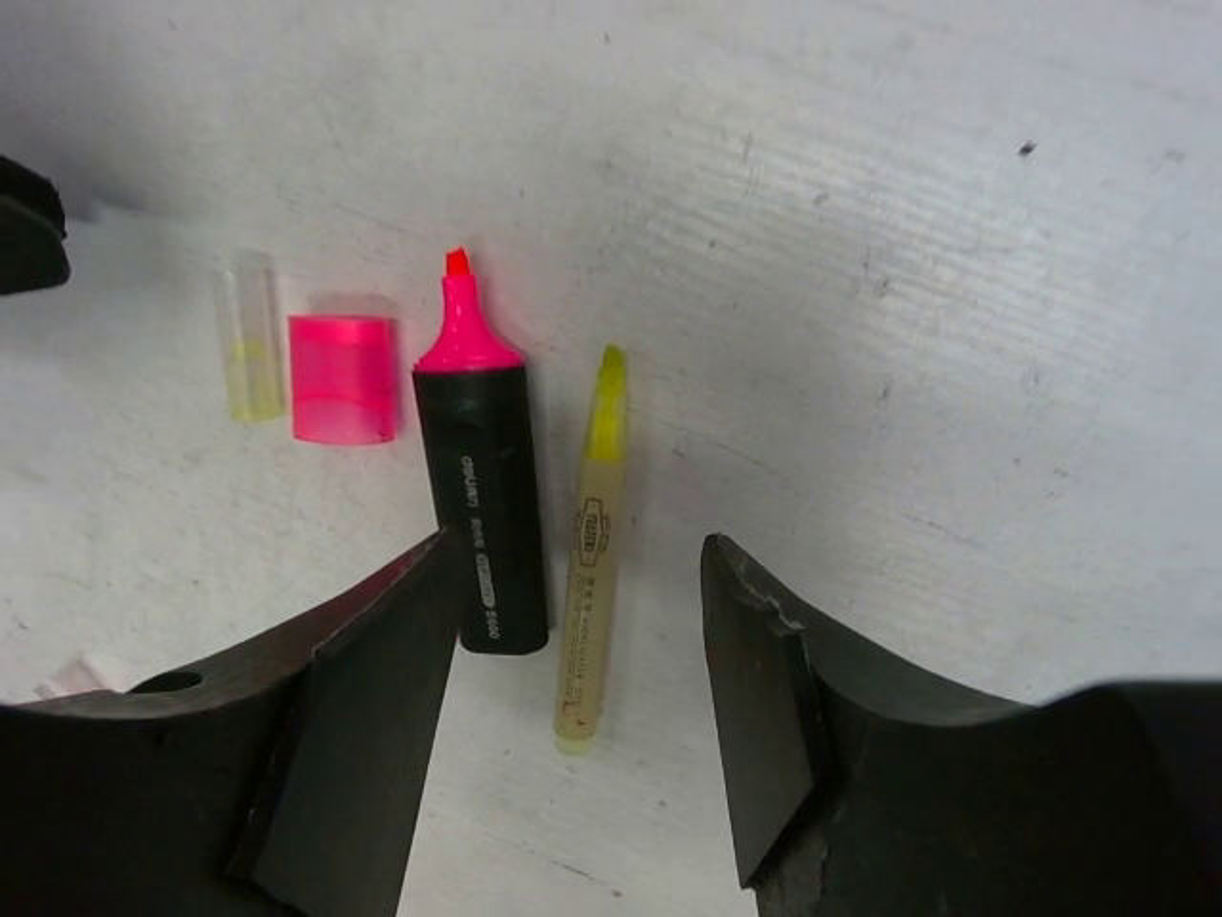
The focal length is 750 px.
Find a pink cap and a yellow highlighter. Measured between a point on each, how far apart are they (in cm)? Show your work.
Pink cap: at (340, 354), depth ≈ 17.8 cm
Yellow highlighter: at (600, 478), depth ≈ 17.6 cm
Offset across the image ≈ 6.9 cm
Depth offset = 17.8 - 17.6 = 0.2 cm
Distance = sqrt(offset across the image^2 + depth offset^2) = sqrt(6.9^2 + 0.2^2) = 6.9 cm
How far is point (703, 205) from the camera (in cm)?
16.4
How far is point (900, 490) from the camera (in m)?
0.169
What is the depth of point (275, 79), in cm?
17.9
